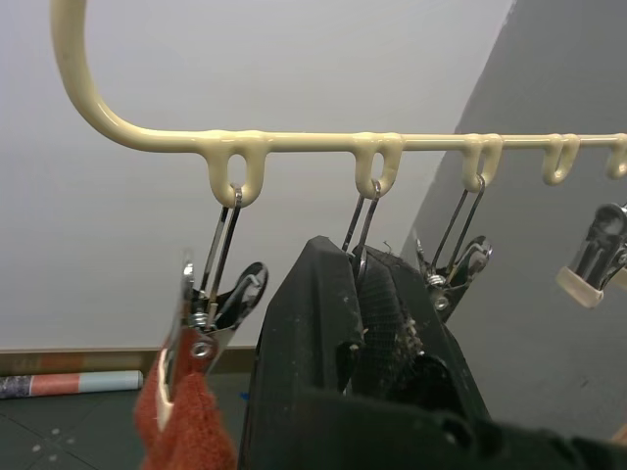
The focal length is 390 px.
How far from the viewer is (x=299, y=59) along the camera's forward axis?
630 millimetres

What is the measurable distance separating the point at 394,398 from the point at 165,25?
0.607 meters

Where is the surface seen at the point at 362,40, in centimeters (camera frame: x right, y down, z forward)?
(8.9, -33.5, 65.7)

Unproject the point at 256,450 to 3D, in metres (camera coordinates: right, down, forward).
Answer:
(-0.009, 0.035, 0.061)

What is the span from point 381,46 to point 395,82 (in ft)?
0.239

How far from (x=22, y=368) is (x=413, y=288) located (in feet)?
2.849

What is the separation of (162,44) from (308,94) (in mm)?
241

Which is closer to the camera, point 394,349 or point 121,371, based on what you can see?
point 394,349

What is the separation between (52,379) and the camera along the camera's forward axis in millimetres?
693

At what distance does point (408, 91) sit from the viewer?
73.9cm

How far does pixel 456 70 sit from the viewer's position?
29.82 inches

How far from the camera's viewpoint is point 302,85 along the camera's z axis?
653 mm

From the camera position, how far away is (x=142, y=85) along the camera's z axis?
22.37 inches

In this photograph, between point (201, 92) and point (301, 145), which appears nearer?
point (301, 145)

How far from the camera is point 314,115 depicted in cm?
68.6

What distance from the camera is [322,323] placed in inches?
2.64

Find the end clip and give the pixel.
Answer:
[202, 314]

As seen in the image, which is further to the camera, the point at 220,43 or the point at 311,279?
the point at 220,43
